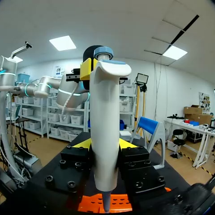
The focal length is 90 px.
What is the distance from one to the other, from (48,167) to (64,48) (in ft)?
9.20

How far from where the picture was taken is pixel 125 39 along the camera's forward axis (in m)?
1.75

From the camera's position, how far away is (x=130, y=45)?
2.00 metres

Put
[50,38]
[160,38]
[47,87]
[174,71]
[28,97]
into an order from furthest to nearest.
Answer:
[174,71] > [28,97] > [50,38] > [160,38] > [47,87]

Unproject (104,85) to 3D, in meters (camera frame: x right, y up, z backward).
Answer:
(-0.004, 0.023, -0.098)

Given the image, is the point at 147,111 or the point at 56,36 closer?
the point at 56,36

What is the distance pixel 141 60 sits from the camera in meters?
2.70

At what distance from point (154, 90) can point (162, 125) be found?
269.4 centimetres

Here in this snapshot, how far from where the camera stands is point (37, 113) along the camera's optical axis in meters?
2.74

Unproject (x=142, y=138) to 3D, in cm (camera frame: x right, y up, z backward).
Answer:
(36.7, -33.1, -91.7)

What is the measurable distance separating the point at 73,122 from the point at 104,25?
234.4 cm

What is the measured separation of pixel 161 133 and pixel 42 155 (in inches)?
81.42

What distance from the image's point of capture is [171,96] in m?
2.69

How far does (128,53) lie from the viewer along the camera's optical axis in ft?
7.79

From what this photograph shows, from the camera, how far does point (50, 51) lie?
2.16 m

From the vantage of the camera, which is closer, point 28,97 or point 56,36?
point 56,36

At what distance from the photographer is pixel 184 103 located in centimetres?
267.0
